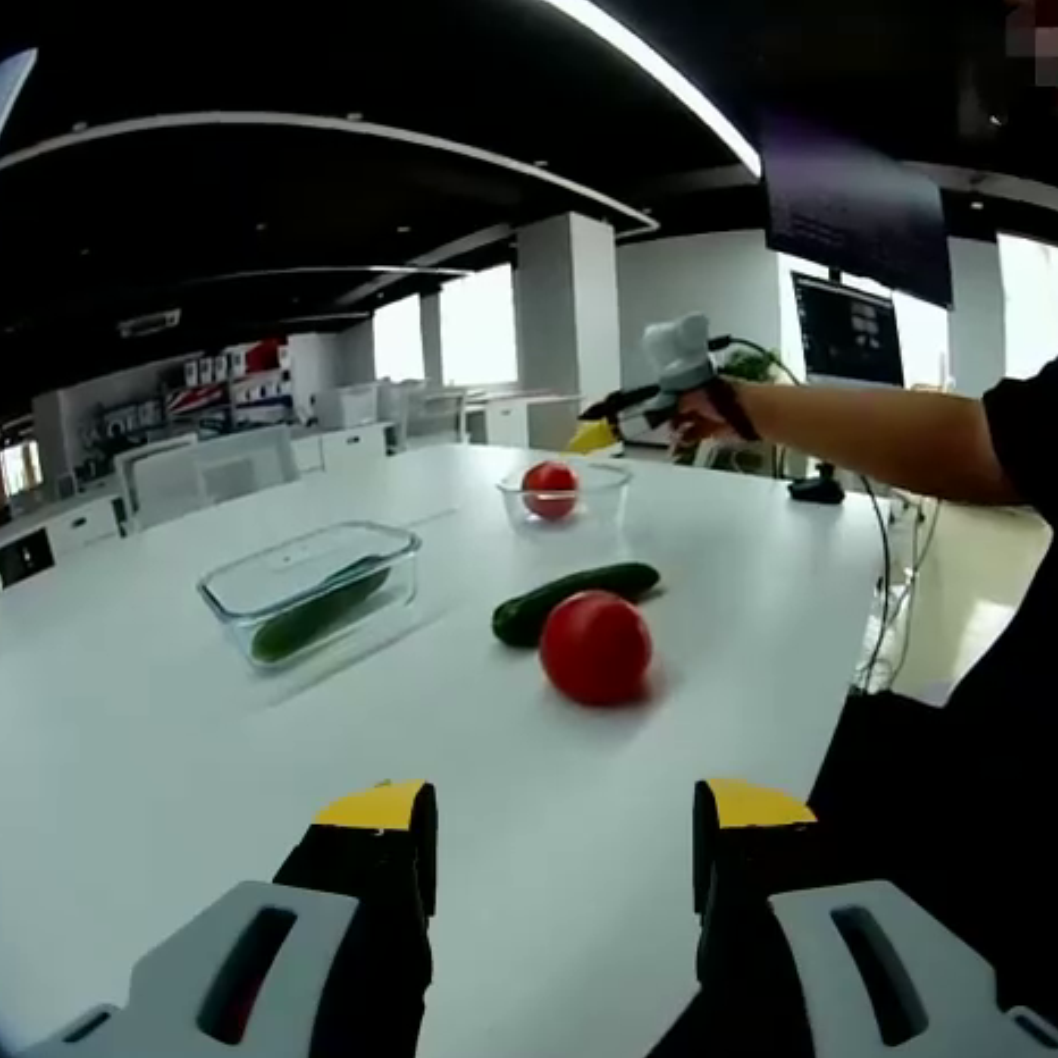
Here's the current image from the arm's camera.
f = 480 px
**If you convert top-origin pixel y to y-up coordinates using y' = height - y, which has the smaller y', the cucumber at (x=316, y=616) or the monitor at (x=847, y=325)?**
the cucumber

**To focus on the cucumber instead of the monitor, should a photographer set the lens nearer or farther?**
nearer

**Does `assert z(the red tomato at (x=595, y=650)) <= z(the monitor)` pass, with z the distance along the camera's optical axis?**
yes

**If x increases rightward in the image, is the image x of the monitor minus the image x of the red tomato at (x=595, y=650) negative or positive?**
positive

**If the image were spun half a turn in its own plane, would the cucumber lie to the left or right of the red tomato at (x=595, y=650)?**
right

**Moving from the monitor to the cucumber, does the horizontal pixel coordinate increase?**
no

